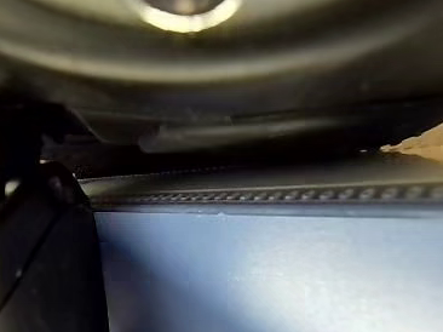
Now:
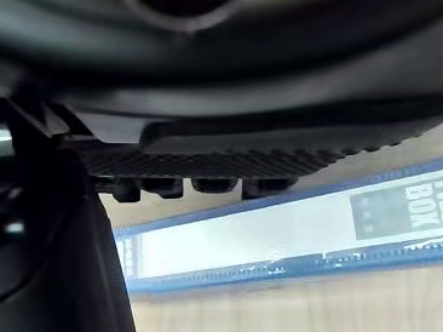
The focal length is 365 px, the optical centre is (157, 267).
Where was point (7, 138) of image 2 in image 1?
moved
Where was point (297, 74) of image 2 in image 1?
on the gripper
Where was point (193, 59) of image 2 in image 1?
on the gripper
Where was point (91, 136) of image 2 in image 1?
on the gripper
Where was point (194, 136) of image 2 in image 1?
on the gripper
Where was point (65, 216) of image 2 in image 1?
on the gripper
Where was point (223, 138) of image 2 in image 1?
on the gripper
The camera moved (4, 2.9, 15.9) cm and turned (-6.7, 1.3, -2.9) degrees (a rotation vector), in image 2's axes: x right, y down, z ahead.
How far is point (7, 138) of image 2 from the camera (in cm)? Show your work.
Match in image 1: it moved, so can't triangulate
Depth: about 5.1 cm
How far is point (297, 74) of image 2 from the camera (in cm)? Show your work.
Match in image 1: it moves with the camera, so can't triangulate
Depth: about 4.5 cm
